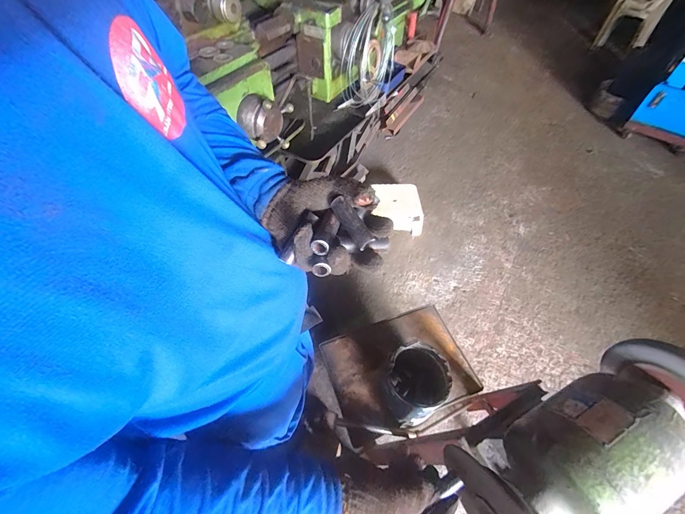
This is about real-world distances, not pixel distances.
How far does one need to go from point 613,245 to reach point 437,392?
164.2 centimetres

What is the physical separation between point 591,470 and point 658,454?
0.094 metres

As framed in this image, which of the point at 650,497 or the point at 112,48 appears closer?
the point at 112,48

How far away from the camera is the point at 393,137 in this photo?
228.0cm

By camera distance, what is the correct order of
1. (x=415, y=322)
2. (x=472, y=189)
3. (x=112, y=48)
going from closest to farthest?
(x=112, y=48) → (x=415, y=322) → (x=472, y=189)

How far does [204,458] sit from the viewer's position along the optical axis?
34.6cm

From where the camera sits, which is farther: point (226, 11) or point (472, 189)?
point (472, 189)

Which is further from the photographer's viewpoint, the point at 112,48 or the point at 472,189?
the point at 472,189

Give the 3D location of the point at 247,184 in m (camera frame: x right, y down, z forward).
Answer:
(-0.119, -0.091, 0.385)

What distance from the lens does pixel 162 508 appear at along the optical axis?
287mm

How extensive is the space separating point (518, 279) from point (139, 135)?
1.760 metres

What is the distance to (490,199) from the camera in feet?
6.392

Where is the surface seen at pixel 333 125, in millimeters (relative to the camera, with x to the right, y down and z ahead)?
(-60, -885, 2075)

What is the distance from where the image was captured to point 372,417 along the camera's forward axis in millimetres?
928

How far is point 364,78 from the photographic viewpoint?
4.612 ft

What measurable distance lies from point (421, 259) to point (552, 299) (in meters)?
0.676

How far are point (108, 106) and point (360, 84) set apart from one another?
147.0cm

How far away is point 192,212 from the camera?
0.262m

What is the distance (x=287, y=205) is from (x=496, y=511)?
17.95 inches

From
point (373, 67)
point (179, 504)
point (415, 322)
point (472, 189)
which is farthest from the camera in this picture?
point (472, 189)

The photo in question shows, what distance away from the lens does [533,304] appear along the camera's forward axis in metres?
1.529

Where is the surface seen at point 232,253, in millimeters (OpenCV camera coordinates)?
(-111, -3, 309)

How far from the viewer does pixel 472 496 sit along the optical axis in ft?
1.357
